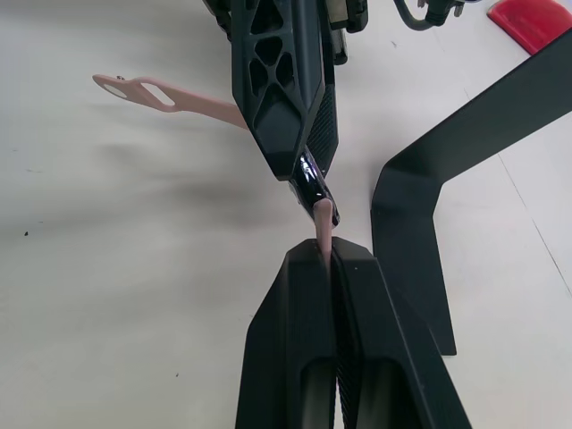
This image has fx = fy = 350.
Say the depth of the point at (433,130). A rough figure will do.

0.21 metres

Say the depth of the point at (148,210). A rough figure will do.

0.17 metres

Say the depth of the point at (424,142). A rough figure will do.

0.22 metres

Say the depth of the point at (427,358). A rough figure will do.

0.06 metres

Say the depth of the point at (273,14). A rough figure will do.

0.10 metres

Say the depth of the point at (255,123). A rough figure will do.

0.10 metres

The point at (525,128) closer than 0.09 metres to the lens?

No

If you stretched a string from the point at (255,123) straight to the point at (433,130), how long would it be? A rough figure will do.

0.14 metres

